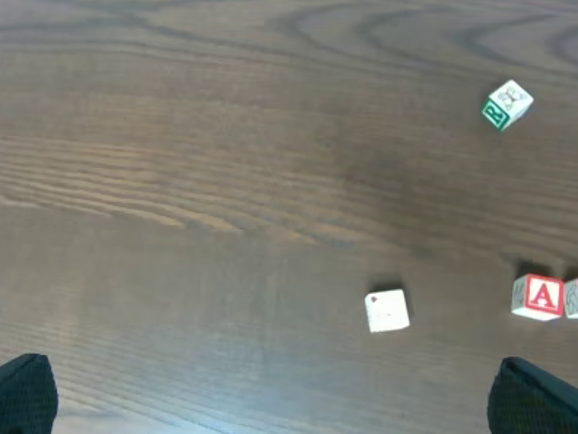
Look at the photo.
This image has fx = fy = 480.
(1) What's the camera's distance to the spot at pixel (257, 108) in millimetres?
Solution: 508
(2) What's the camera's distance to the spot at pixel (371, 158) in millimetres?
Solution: 481
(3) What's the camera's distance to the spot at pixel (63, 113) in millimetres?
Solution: 523
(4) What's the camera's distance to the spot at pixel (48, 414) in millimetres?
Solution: 94
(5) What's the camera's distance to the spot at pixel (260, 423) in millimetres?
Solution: 410
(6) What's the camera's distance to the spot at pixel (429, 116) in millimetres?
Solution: 492
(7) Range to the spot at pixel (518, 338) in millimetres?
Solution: 419
